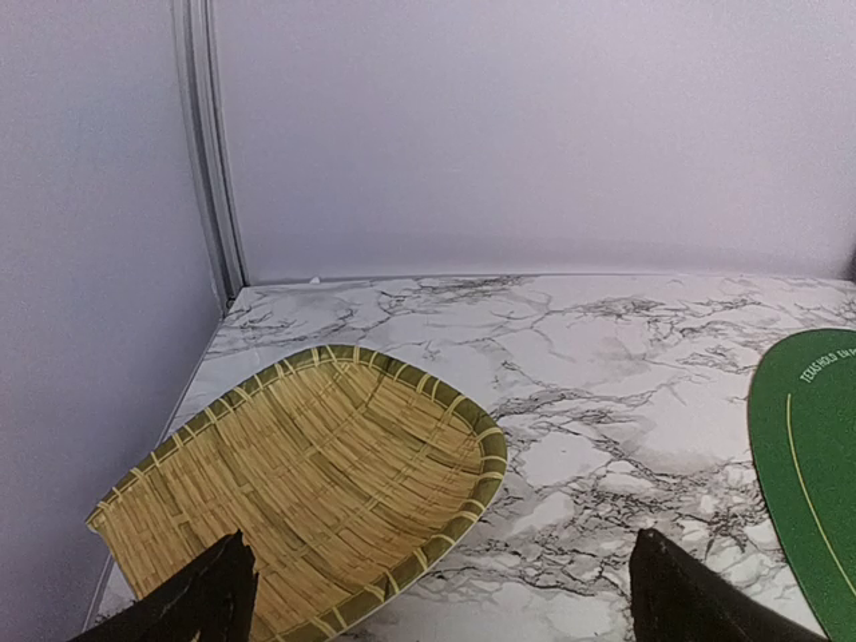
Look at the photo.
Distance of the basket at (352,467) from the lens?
Roughly 251 mm.
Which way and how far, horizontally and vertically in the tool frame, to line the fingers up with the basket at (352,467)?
50 mm left, 90 mm down.
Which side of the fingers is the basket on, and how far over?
50 mm left.
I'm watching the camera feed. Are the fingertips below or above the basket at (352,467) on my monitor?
Below.
